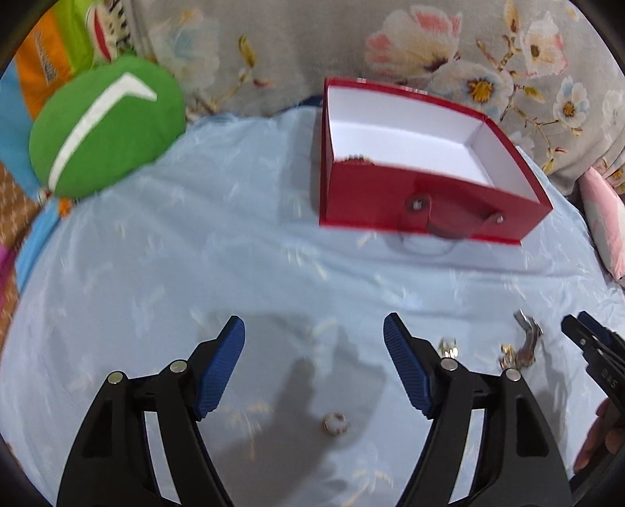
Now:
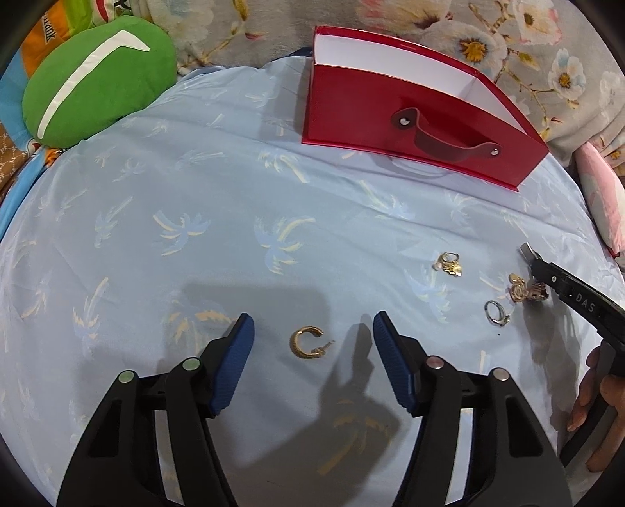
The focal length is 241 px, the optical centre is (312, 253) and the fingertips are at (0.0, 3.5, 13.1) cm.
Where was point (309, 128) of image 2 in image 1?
[326, 211]
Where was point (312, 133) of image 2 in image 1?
[329, 216]
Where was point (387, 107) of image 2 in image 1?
[401, 193]
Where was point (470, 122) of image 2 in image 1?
[478, 196]
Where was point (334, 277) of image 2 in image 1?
[353, 374]
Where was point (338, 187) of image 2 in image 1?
[355, 283]
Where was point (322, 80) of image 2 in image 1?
[340, 173]
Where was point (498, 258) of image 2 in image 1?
[493, 331]
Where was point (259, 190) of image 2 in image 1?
[285, 290]
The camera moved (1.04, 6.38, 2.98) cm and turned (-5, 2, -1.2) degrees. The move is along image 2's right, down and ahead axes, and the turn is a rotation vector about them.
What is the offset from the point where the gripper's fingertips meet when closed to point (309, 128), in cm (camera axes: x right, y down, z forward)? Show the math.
In image 1: (326, 211)
Lens distortion: too large to triangulate
Depth ≈ 22.5 cm
Right of the camera ≈ -0.3 cm
Down from the camera ≈ -12.9 cm
Offset = (right, down, depth) − fingertips = (-0.3, -12.9, 22.5) − (0.0, 3.5, 13.1) = (-0.3, -16.4, 9.4) cm
Would the fingertips close on that exact spot? no
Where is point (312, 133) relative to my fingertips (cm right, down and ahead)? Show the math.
In image 1: (329, 216)
Lens distortion: too large to triangulate
Depth ≈ 23.1 cm
Right of the camera ≈ 0.0 cm
Down from the camera ≈ -12.6 cm
Offset = (right, down, depth) − fingertips = (0.0, -12.6, 23.1) − (0.0, 3.5, 13.1) = (0.0, -16.1, 10.0) cm
Would the fingertips close on that exact spot? no
